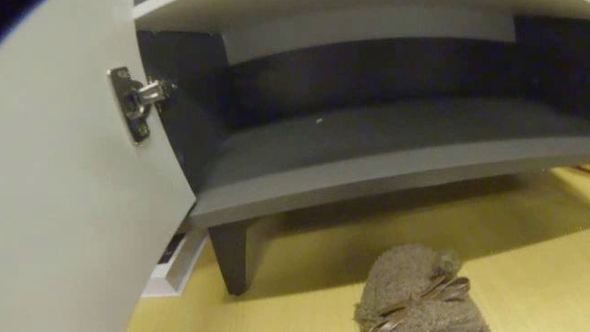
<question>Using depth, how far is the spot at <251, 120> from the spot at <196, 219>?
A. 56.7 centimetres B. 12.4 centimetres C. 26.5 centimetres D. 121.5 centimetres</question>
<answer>C</answer>
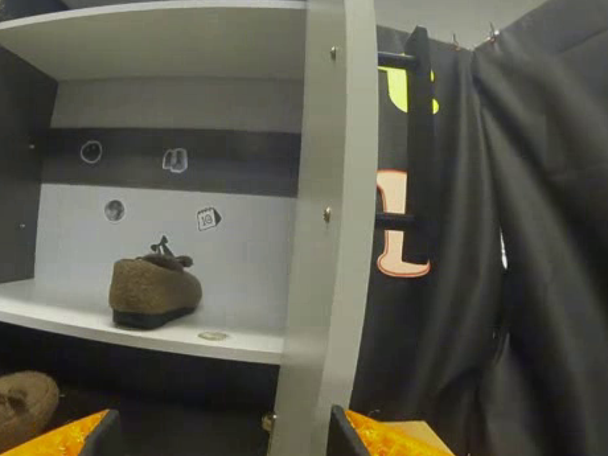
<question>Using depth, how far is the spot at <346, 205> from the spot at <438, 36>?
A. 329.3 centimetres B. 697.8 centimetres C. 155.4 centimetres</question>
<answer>C</answer>
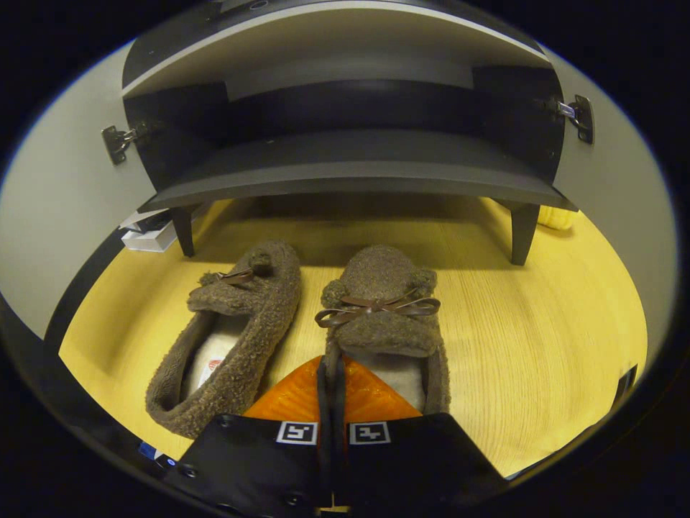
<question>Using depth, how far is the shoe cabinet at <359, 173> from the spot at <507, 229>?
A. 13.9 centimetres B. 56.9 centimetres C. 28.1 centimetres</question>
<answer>C</answer>
